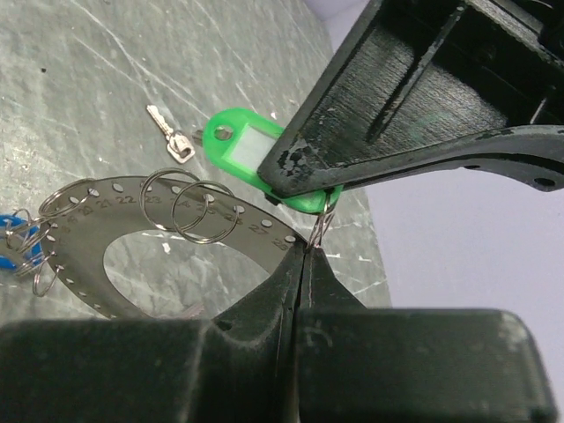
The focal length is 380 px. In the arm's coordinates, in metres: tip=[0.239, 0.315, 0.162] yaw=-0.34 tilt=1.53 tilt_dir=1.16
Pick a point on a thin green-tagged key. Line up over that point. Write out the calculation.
Thin green-tagged key: at (241, 134)
Spot straight below the gripper: (80, 326)
Error right in the picture ≈ -0.050 m, after correcting for the viewing angle (in raw pixels, the point is right of the landing spot)
Error up in the picture ≈ 0.021 m
Picture right, in the arm's axes = (cos(yaw), sin(yaw)) = (cos(-0.34), sin(-0.34)) = (0.943, -0.333)
Picture up, in the arm's axes = (-sin(yaw), cos(yaw)) = (0.333, 0.943)
Move = error right × picture right + error up × picture up = -0.050 × (0.943, -0.333) + 0.021 × (0.333, 0.943) = (-0.040, 0.036) m
Target = tip + move = (0.239, 0.315) + (-0.040, 0.036) = (0.199, 0.351) m
Distance to move = √((-0.040)² + 0.036²) = 0.054 m
Lined up before moving (within 0.02 m)? 0.054 ≥ 0.02, so no
